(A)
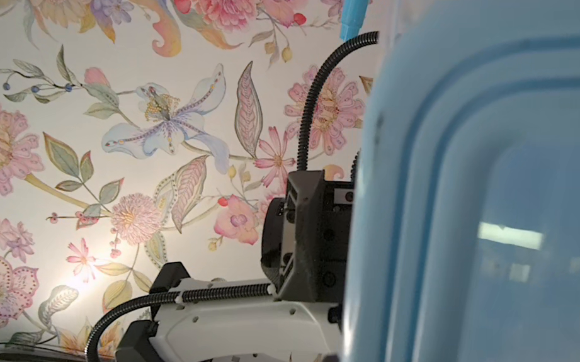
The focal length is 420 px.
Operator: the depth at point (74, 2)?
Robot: 0.819 m
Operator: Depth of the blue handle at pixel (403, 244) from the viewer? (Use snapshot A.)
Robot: 0.063 m
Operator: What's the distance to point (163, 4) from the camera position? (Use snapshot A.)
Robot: 0.787 m
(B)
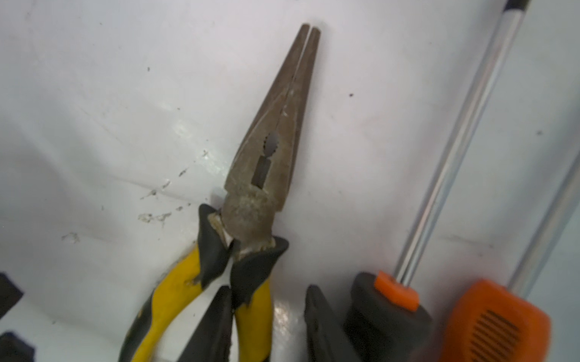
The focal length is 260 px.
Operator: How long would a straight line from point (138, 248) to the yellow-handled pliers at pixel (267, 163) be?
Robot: 0.066 m
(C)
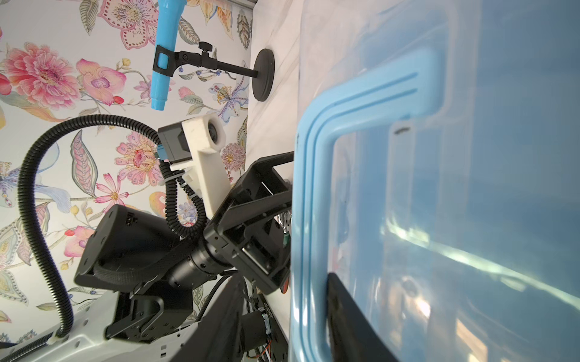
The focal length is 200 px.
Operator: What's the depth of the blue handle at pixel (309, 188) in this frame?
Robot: 0.082 m
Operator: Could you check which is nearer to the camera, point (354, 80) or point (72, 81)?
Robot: point (354, 80)
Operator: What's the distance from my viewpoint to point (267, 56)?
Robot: 0.459 m
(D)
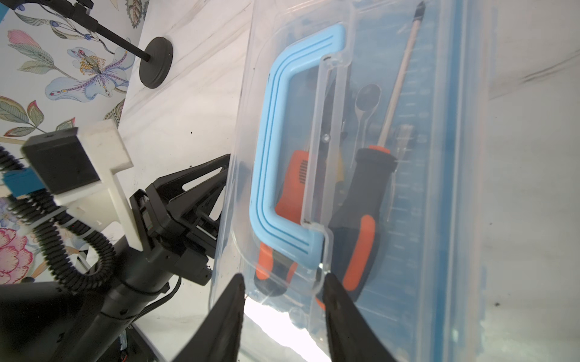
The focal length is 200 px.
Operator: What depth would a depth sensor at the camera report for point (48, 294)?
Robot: 0.135 m
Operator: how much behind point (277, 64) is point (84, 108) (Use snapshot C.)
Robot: 0.073 m
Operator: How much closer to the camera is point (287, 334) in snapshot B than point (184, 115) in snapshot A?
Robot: 0.725 m
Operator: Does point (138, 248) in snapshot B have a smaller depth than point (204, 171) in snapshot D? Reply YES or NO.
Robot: YES
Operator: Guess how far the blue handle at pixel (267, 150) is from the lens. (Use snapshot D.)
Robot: 0.130 m
